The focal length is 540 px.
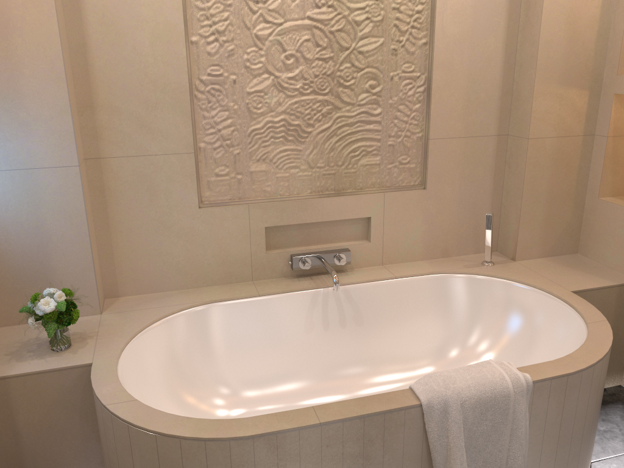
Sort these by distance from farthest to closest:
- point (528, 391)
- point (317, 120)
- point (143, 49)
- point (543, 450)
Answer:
point (317, 120)
point (143, 49)
point (543, 450)
point (528, 391)

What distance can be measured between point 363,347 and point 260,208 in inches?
30.4

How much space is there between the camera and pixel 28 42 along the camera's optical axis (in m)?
1.82

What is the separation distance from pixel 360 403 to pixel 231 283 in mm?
1037

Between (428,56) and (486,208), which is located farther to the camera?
(486,208)

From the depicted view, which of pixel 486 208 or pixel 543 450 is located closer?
pixel 543 450

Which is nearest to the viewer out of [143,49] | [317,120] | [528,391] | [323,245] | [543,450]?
[528,391]

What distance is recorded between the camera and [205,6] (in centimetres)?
210

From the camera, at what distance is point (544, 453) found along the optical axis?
70.6 inches

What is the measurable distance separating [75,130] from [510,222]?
1993 mm

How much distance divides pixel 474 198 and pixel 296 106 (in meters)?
1.01

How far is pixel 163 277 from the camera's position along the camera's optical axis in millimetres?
2345

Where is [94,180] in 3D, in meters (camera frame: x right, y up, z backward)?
(-0.86, 0.21, -2.15)

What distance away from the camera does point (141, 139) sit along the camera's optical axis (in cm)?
216

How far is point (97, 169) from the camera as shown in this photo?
2.14 metres

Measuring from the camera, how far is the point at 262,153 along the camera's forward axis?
7.66 feet

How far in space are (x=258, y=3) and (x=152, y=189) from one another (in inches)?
34.0

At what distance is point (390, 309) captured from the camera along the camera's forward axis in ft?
8.13

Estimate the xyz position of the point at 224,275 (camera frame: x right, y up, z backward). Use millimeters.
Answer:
(-392, -184, -2421)

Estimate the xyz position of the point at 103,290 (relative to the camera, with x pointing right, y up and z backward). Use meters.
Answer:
(-0.88, -0.24, -2.29)

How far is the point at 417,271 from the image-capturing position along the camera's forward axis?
255 centimetres

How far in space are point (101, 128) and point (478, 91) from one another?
1.66 meters

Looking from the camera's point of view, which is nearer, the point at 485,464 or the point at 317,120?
the point at 485,464
